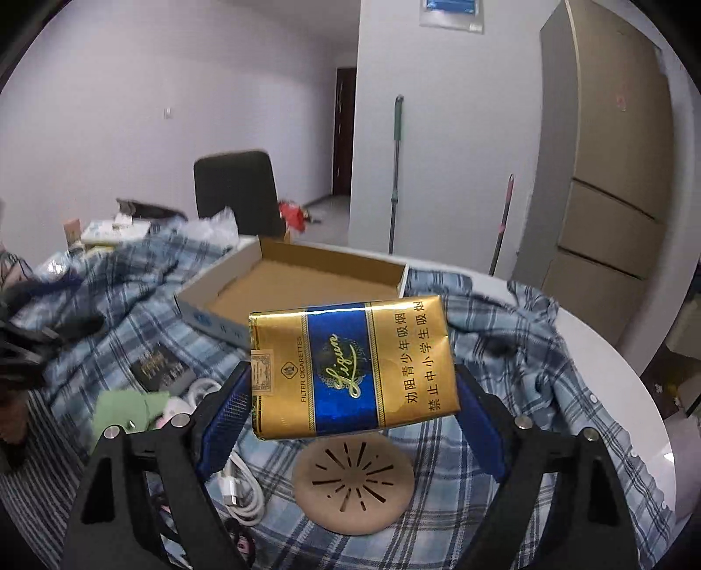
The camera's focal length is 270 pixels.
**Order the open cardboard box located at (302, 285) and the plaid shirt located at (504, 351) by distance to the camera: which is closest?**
The plaid shirt

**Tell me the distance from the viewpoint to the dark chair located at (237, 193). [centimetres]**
102 cm

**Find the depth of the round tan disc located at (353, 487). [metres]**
0.14 m

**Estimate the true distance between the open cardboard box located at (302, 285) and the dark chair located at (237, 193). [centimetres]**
87 cm

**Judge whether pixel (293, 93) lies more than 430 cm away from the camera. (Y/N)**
N

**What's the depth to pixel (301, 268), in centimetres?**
41 cm

